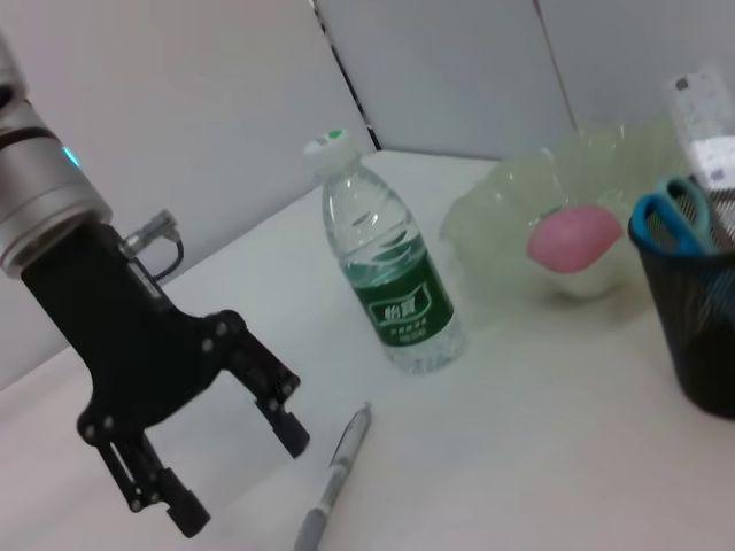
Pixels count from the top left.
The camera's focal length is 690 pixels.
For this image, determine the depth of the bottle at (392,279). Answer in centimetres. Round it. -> 45
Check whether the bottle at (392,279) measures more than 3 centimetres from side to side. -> yes
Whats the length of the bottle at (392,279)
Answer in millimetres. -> 180
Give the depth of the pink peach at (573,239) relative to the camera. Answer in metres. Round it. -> 0.46
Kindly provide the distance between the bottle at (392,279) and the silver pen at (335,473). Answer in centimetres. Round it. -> 13
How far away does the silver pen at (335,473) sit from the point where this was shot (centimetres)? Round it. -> 43
